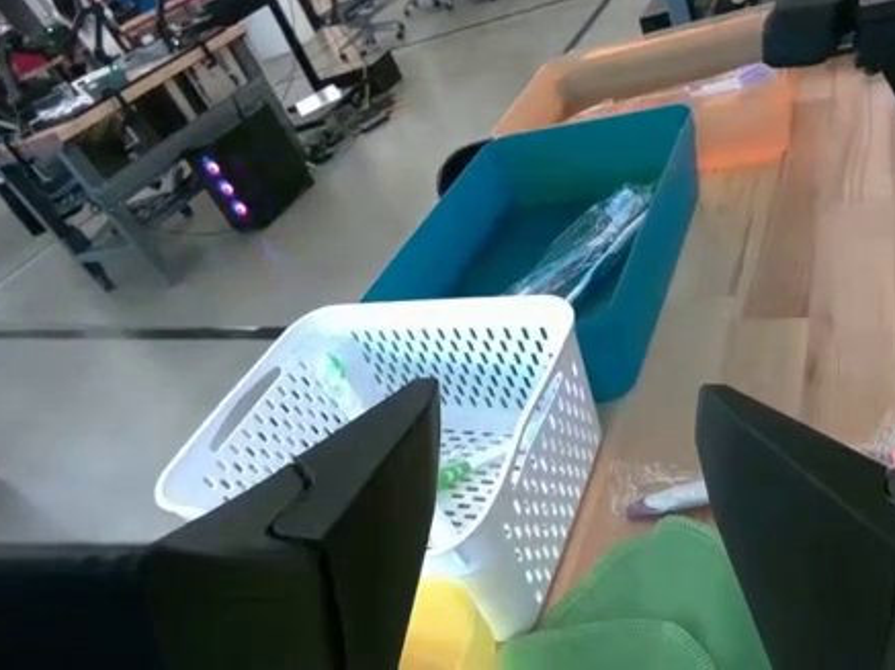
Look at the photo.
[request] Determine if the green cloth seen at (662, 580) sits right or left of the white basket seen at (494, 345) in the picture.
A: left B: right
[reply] B
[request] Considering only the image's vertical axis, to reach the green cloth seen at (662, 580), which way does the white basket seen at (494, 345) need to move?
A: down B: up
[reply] A
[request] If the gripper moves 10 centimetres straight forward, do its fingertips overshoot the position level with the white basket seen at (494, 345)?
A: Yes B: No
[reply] B
